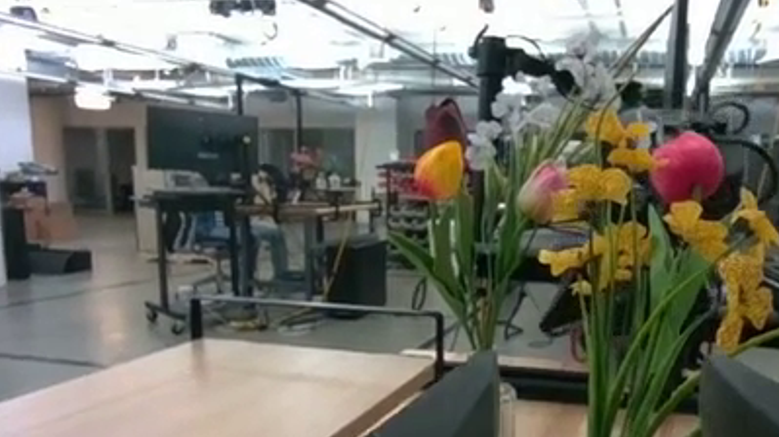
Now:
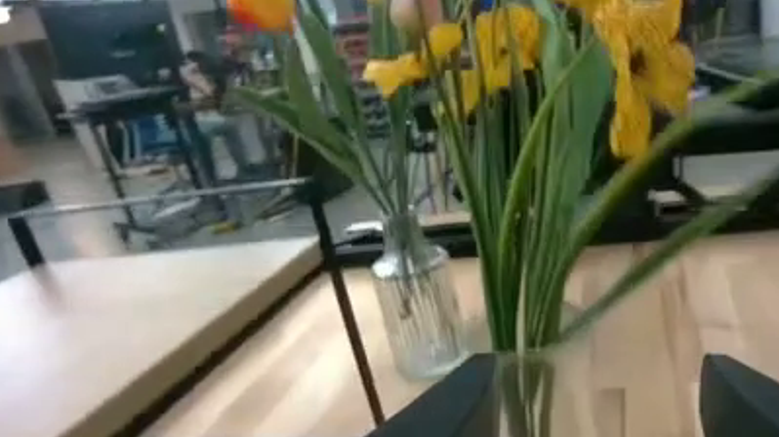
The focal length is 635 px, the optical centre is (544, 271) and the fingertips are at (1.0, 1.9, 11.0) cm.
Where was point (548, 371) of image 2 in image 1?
out of view
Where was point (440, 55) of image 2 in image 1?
[593, 254]
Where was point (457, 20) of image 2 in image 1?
[604, 232]
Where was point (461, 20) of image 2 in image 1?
[606, 232]
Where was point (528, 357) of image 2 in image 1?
out of view
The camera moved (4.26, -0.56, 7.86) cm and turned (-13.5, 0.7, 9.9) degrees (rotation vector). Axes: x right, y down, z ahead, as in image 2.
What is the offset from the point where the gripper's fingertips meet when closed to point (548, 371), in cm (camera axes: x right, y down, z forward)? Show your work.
In image 1: out of view, so can't triangulate
Depth ≈ 23.5 cm
Right of the camera = (x − centre x) × depth ÷ focal length = (548 − 544) × 23.5 ÷ 635 = 0.1 cm
Down from the camera = (y − centre y) × depth ÷ focal length = (371 − 271) × 23.5 ÷ 635 = 3.7 cm
Offset = (right, down, depth) − fingertips = (0.1, 3.7, 23.5) − (1.0, 1.9, 11.0) = (-0.9, 1.8, 12.5) cm
Between the fingers? no
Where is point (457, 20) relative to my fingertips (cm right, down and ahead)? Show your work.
In image 1: (604, 232)
Lens distortion: small
Corrected for the turn = (604, 232) rotated by (13.5, -0.7, -9.9) degrees = (577, 68)
Parallax in x = 577 − 457 = 120 px
Pixels from centre = 577 − 544 = 33 px
Depth = (focal length × move right − pixels from centre × move ahead) ÷ parallax = (635 × 4.26 − 33 × 7.86) ÷ 120 = (2705.1 − 259.38) ÷ 120 = 2445.72 ÷ 120 = 20.4 cm
Right of the camera = (x − centre x) × depth ÷ focal length = (457 − 544) × 20.4 ÷ 635 = -2.8 cm
Down from the camera = (y − centre y) × depth ÷ focal length = (20 − 271) × 20.4 ÷ 635 = -8.1 cm
Offset = (right, down, depth) − fingertips = (-2.8, -8.1, 20.4) − (1.0, 1.9, 11.0) = (-3.8, -10.0, 9.4) cm
Between the fingers? no
